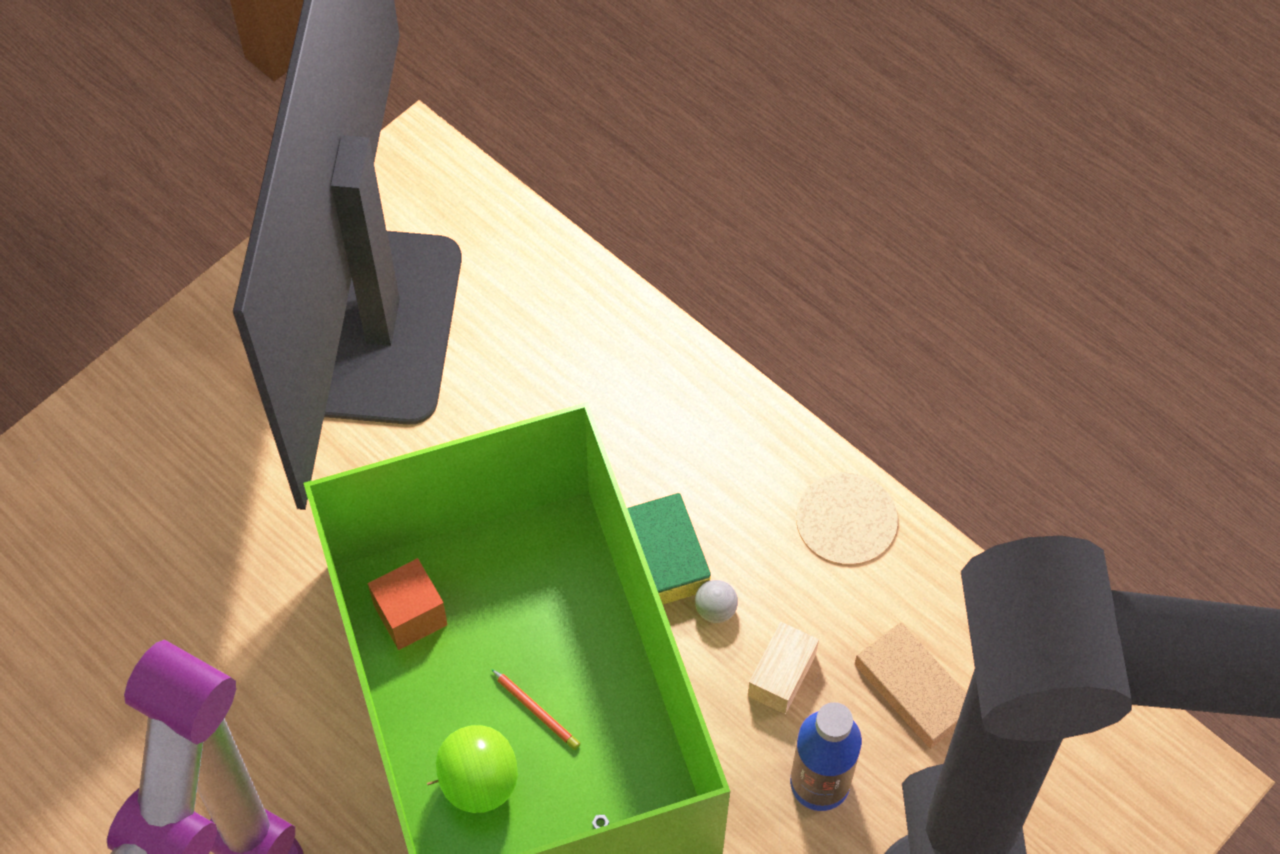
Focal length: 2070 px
From where this photo was taken, how far away is pixel (307, 129)? Measure in m.
Answer: 1.71
What's the depth of the monitor seen at (337, 244) in this frame? Measure in m.
Answer: 1.88
What is the distance between the camera and the sponge seen at (670, 547)? Measure in m.
Answer: 1.92
Check: the ball seen at (716, 601) nearer than 1.1 meters to camera? Return a boolean.
Answer: false
How far off is pixel (851, 736) from whoever took this picture? Measure in m.
Answer: 1.73
